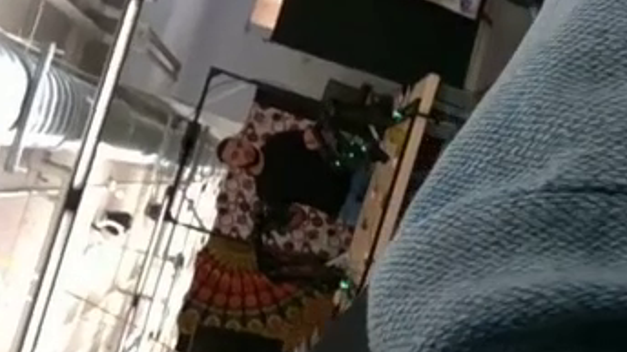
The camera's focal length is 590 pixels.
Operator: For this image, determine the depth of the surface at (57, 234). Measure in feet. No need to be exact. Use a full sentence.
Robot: The estimated depth of the surface at (57, 234) from the camera is 11 feet.
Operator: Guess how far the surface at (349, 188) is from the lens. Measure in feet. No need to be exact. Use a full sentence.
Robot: In this image, the depth of the surface at (349, 188) is roughly 11 feet.
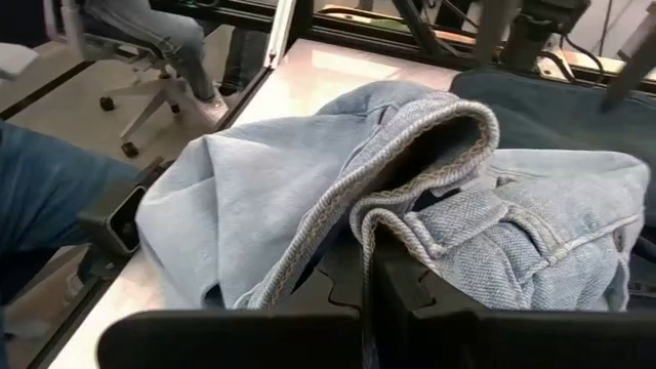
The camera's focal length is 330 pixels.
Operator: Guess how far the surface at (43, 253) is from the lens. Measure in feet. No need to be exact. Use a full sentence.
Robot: In this image, the depth of the surface at (43, 253) is roughly 2 feet.
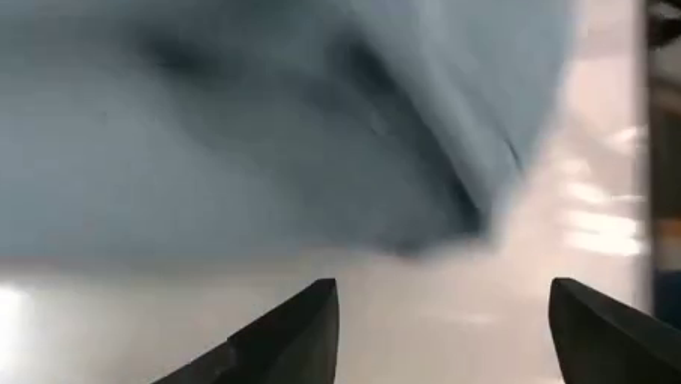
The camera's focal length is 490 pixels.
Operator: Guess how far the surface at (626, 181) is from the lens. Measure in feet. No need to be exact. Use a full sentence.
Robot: In this image, the depth of the surface at (626, 181) is roughly 1 foot.
